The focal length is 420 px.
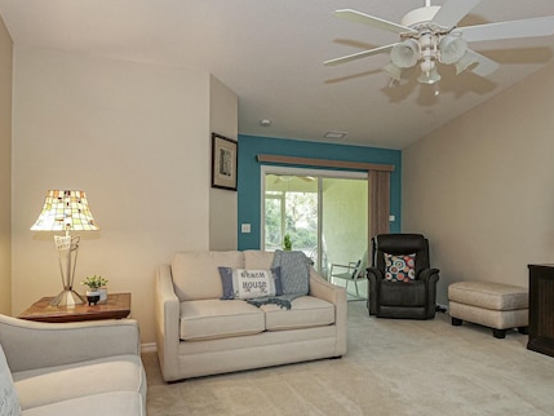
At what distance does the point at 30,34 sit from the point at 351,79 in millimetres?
2795

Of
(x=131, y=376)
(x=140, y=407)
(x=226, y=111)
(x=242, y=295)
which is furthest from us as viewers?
(x=226, y=111)

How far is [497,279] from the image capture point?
15.2 ft

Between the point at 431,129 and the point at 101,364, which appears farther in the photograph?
the point at 431,129

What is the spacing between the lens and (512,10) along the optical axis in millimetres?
3225

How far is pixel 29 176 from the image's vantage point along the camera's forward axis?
3657mm

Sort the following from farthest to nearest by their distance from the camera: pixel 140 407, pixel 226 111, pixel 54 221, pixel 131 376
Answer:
pixel 226 111, pixel 54 221, pixel 131 376, pixel 140 407

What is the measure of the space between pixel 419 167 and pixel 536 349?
130 inches

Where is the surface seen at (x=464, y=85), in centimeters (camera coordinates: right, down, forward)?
(208, -134, 457)

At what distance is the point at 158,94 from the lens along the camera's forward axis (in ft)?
13.2

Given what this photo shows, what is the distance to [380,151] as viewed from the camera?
652 cm

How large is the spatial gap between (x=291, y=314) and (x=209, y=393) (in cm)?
85

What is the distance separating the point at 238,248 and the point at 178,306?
252 cm

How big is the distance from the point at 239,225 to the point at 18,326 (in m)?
3.71

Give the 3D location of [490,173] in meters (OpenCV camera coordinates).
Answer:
(2.56, -0.41, 4.84)

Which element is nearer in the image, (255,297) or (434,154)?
(255,297)

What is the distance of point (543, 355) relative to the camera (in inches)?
133

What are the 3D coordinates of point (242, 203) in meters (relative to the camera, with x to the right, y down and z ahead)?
(-0.45, -0.05, 5.77)

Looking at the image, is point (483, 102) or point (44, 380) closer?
point (44, 380)

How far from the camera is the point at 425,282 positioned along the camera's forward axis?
4852 millimetres

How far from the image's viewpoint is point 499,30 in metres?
1.99

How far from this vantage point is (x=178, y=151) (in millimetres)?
4068

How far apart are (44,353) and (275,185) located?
4.42m
